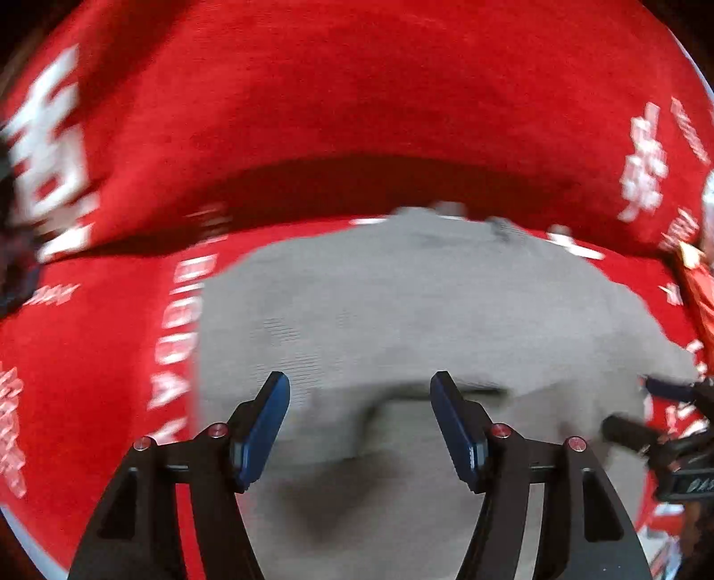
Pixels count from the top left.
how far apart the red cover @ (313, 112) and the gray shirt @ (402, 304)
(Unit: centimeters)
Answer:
16.0
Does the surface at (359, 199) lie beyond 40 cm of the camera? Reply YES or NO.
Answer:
NO.
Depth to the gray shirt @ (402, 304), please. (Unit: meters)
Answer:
0.212
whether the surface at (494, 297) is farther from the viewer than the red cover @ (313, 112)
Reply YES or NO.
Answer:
YES.
